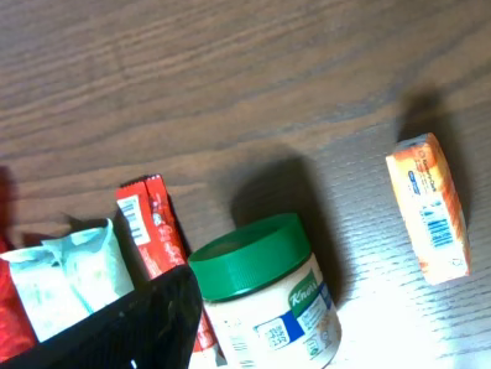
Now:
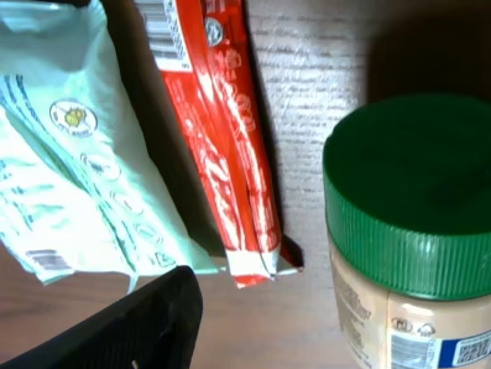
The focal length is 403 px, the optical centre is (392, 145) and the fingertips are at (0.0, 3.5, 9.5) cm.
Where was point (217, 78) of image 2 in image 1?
[161, 241]
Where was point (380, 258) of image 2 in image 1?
[215, 282]
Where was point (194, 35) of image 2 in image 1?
[149, 223]
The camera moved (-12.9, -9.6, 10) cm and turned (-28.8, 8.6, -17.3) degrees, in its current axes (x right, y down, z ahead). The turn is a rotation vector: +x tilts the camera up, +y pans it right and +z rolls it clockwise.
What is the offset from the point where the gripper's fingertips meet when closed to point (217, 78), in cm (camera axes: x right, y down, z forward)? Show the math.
In image 1: (161, 241)
Lens distortion: small
Corrected for the turn = (161, 241) rotated by (28.8, -8.6, 17.3) degrees = (67, -62)
Parallax in x = 67 − 217 = -150 px
Pixels from centre = 67 − 392 = -325 px
Depth = (focal length × move right − pixels from centre × move ahead) ÷ parallax = (403 × (-12.9) − (-325) × 10) ÷ (-150) = (-5198.7 − (-3250)) ÷ (-150) = -1948.7 ÷ (-150) = 13.0 cm
Right of the camera = (x − centre x) × depth ÷ focal length = (217 − 392) × 13.0 ÷ 403 = -5.6 cm
Down from the camera = (y − centre y) × depth ÷ focal length = (78 − 145) × 13.0 ÷ 403 = -2.2 cm
From the fingertips = (right, down, depth) − fingertips = (-5.6, -2.2, 13.0) − (0.0, 3.5, 9.5) = (-5.6, -5.7, 3.5) cm
Would the fingertips close on that exact spot? no
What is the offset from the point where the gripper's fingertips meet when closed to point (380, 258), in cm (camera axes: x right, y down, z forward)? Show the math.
In image 1: (215, 282)
Lens distortion: small
Corrected for the turn = (215, 282) rotated by (28.8, -8.6, 17.3) degrees = (134, 6)
Parallax in y = 6 − 258 = -252 px
Pixels from centre = 6 − 145 = -139 px
Depth = (focal length × move down − pixels from centre × move ahead) ÷ parallax = (403 × (-9.6) − (-139) × 10) ÷ (-252) = (-3868.8 − (-1390)) ÷ (-252) = -2478.8 ÷ (-252) = 9.8 cm
Right of the camera = (x − centre x) × depth ÷ focal length = (380 − 392) × 9.8 ÷ 403 = -0.3 cm
Down from the camera = (y − centre y) × depth ÷ focal length = (258 − 145) × 9.8 ÷ 403 = 2.7 cm
From the fingertips = (right, down, depth) − fingertips = (-0.3, 2.7, 9.8) − (0.0, 3.5, 9.5) = (-0.3, -0.8, 0.3) cm
Would the fingertips close on that exact spot? maybe
